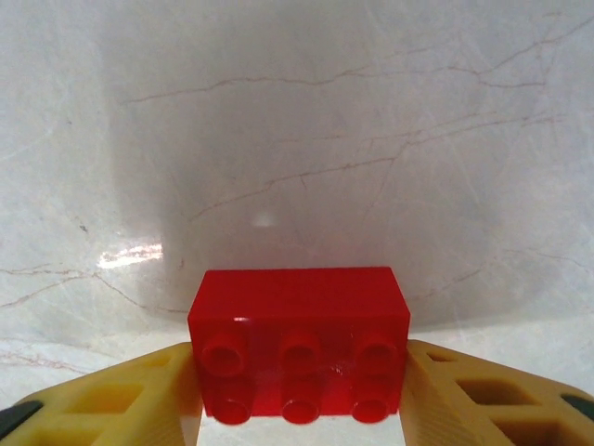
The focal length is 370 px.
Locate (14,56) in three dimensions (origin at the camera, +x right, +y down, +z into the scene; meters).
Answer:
(-0.056, -0.034, 0.073)

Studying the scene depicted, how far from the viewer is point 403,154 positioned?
3.19 inches

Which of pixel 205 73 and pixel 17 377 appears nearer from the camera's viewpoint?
pixel 205 73

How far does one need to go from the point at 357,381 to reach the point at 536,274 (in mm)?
55

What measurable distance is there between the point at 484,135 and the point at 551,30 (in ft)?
0.072

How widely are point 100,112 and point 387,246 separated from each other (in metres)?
0.072

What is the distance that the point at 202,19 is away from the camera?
2.75 inches

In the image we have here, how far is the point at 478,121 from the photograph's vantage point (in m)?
0.078

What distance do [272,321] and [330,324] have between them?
0.013m

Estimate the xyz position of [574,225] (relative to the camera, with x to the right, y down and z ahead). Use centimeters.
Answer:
(6.9, 0.0, 8.8)

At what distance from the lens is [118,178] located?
0.084 metres

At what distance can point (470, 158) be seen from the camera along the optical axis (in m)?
0.081

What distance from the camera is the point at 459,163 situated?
0.268 ft

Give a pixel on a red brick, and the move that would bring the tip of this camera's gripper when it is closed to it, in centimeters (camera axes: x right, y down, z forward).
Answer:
[299, 348], offset (0.0, -0.8, -1.5)

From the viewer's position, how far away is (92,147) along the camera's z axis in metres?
0.081

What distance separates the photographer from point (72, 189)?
0.085m

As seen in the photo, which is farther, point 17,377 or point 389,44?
point 17,377
